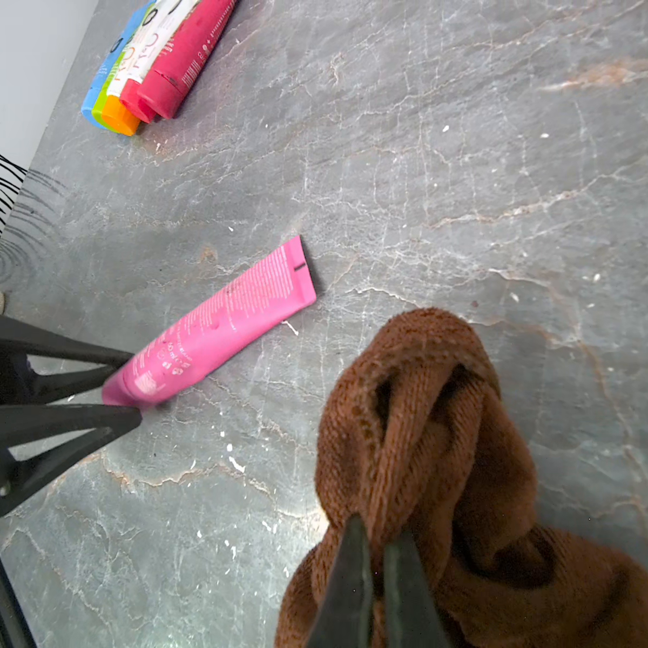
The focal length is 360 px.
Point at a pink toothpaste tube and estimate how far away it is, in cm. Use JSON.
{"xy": [272, 291], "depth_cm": 19.8}
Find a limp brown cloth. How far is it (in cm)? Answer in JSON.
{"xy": [423, 453], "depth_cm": 8.2}
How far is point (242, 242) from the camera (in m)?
0.235
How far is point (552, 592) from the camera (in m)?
0.100
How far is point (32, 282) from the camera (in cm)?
40.4
